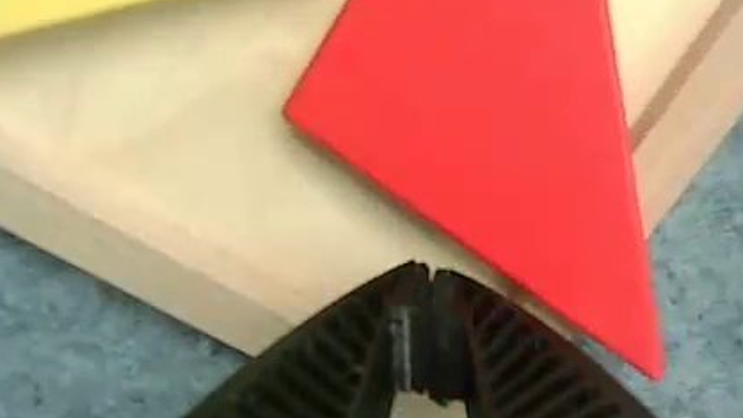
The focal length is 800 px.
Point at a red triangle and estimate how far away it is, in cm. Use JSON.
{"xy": [461, 80], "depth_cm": 11.2}
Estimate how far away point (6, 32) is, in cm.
11.1
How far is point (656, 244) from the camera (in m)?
0.130
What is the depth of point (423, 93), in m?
0.112
